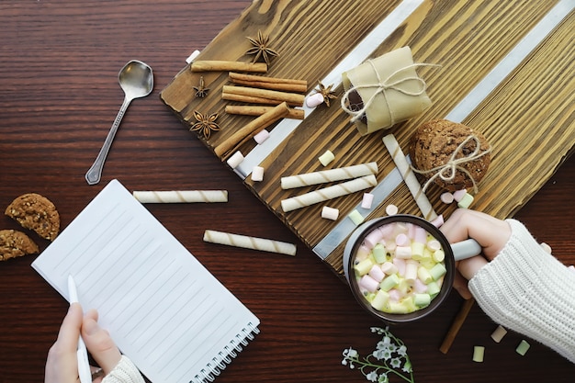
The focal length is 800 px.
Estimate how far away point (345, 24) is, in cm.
83.1
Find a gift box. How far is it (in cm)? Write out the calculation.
Location: (384, 91)
Opposite edges: (348, 113), (433, 64)
Apparent span = √((433 - 348)² + (113 - 64)²) = 98 px
Actual span ≈ 9.7 cm
Distance from the camera = focal length × actual span / apparent span = 800 × 9.7 / 98 = 79.2 cm
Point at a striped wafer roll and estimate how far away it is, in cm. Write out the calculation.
Location: (329, 175)
Opposite edges: (281, 184), (377, 167)
Apparent span = √((377 - 281)² + (184 - 167)²) = 97 px
Actual span ≈ 10.0 cm
Distance from the camera = focal length × actual span / apparent span = 800 × 10.0 / 97 = 82.5 cm
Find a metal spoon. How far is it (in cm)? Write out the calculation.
Location: (132, 90)
Opposite edges: (89, 184), (143, 62)
Apparent span = √((143 - 89)² + (184 - 62)²) = 133 px
Actual span ≈ 14.0 cm
Distance from the camera = focal length × actual span / apparent span = 800 × 14.0 / 133 = 84.2 cm
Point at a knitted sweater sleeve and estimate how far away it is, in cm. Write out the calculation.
Location: (529, 291)
Opposite edges: (500, 253), (573, 361)
Apparent span = √((573 - 500)² + (361 - 253)²) = 130 px
Actual span ≈ 12.8 cm
Distance from the camera = focal length × actual span / apparent span = 800 × 12.8 / 130 = 78.8 cm
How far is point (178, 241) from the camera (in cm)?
85.8
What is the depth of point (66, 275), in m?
0.853
